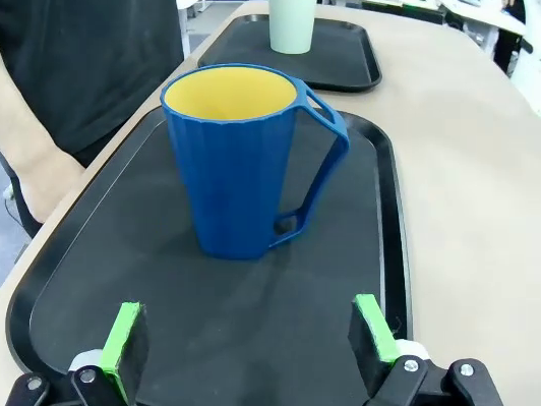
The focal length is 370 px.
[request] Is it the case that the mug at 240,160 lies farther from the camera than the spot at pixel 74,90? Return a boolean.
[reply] False
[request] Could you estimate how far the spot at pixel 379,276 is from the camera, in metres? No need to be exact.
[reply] 0.25 m
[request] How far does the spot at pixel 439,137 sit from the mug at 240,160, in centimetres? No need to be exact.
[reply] 31 cm
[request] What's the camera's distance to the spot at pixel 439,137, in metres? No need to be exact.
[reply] 0.40 m
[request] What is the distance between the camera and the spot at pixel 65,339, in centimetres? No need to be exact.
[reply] 20 cm
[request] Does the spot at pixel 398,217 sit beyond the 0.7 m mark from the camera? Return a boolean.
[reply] False
